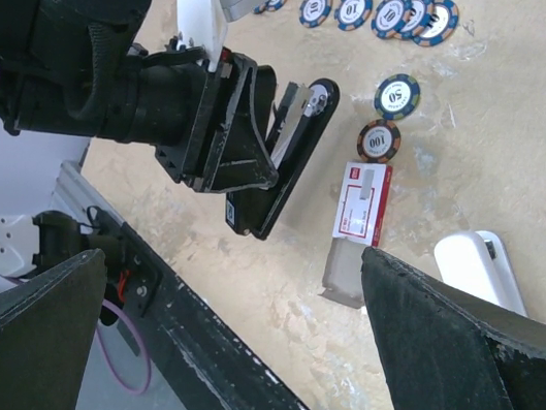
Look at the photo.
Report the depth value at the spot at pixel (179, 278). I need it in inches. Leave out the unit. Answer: 21.7
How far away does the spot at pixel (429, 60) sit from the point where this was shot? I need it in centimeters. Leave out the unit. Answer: 37.7
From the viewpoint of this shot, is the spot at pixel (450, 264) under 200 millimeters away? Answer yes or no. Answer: no
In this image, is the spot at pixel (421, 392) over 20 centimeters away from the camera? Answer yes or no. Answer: no
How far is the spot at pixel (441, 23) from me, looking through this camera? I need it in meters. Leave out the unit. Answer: 0.372
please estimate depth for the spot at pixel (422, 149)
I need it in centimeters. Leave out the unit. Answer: 37.2
